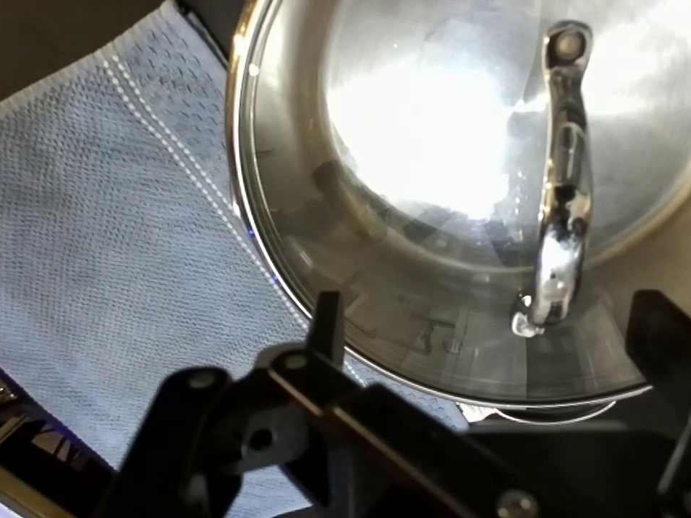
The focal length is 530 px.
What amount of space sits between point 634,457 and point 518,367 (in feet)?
0.712

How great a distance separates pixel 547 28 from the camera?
0.936 feet

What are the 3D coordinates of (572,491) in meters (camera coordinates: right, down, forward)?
(0.035, 0.036, 0.079)

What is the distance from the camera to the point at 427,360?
0.292 metres

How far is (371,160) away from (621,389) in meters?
0.198

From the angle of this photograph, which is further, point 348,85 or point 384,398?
point 348,85

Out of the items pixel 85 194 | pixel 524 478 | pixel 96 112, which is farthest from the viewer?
pixel 85 194

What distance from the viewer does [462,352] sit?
0.997 feet

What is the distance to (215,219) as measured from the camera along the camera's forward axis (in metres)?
0.381

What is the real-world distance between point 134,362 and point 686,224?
43.2 cm

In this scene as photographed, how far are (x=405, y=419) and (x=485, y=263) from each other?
28.5 centimetres

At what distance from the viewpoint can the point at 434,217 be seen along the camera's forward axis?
0.353 m

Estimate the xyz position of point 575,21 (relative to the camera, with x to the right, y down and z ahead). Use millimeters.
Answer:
(126, -131, 281)

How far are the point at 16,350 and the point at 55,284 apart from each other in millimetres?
92

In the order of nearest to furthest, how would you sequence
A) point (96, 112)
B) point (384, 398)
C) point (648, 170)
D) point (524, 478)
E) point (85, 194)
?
point (524, 478), point (384, 398), point (648, 170), point (96, 112), point (85, 194)

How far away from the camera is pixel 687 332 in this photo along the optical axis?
0.125 meters

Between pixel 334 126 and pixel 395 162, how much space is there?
0.148 ft

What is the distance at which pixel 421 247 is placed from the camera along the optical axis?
0.362 m

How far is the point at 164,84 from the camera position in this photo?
1.099 ft

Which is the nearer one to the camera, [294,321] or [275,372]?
[275,372]

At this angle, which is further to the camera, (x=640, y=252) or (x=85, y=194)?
(x=85, y=194)

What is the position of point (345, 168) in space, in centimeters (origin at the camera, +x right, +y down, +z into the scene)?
(0.0, -5.9, 34.6)

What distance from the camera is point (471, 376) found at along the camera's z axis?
288mm
